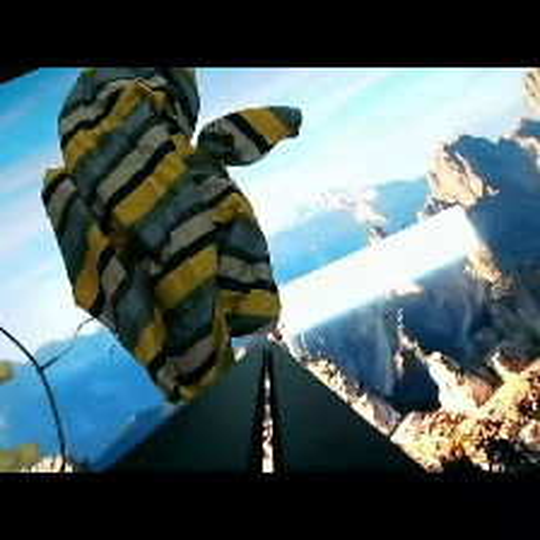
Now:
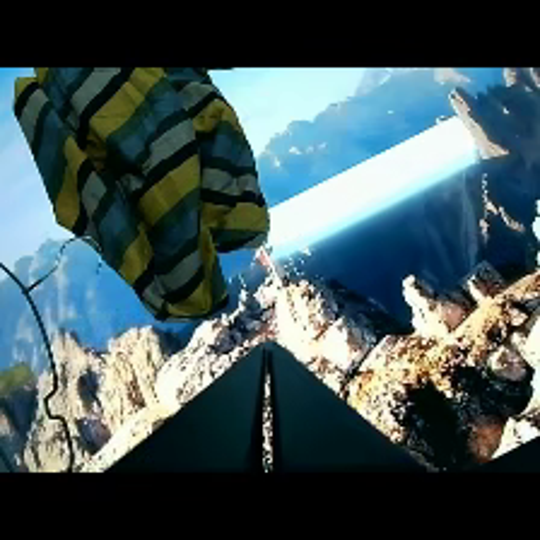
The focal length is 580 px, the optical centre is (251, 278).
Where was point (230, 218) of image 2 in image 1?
[243, 304]
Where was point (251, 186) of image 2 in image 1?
[265, 274]
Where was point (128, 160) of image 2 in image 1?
[148, 246]
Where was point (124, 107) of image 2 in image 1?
[146, 198]
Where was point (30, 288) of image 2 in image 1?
[43, 366]
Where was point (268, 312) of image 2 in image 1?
hidden
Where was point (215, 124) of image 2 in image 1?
[232, 215]
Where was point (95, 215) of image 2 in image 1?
[113, 297]
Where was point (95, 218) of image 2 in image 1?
[113, 300]
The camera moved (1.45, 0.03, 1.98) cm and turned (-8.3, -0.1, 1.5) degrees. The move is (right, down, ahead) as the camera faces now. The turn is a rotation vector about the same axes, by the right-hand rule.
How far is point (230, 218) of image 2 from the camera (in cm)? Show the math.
In image 1: (243, 304)
Lens distortion: small
With the camera's turn undone = (243, 304) rotated by (8.3, 0.1, -1.5) degrees = (244, 220)
Parallax in x = 244 - 230 = 14 px
Pixels from centre = 244 - 251 = -7 px
Depth = (focal length * move right - pixels from centre * move ahead) / parallax = (580 * 1.45 - (-7) * 1.98) / 14 = (841 - (-13.86)) / 14 = 854.86 / 14 = 61.1 cm
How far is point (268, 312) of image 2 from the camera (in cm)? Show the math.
In image 1: hidden, so can't triangulate
Depth by eye: about 57.2 cm
